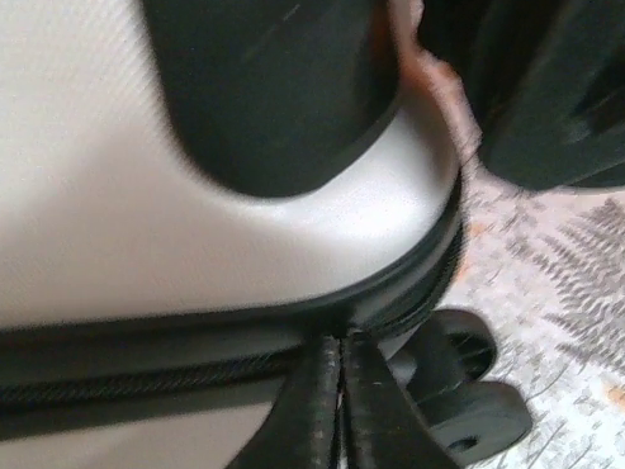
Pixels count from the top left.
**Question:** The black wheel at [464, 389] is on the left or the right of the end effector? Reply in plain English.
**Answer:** Relative to the gripper, the black wheel at [464, 389] is on the right.

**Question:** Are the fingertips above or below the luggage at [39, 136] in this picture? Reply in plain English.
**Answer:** The fingertips appear below the luggage at [39, 136] in the picture.

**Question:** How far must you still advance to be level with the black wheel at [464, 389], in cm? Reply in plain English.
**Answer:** Depth-wise, along the approach, the black wheel at [464, 389] lies in front of the fingers by 5.6 centimetres.

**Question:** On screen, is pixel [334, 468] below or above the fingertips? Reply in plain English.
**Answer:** Pixel [334, 468] appears below the fingertips in the image.

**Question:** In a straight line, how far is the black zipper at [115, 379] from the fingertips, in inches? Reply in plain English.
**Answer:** From the fingertips, the distance to the black zipper at [115, 379] comes to 1.7 inches.

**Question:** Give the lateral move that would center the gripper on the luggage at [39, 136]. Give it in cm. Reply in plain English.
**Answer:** The TCP must translate sideways to align with the luggage at [39, 136], by 3.9 centimetres left.

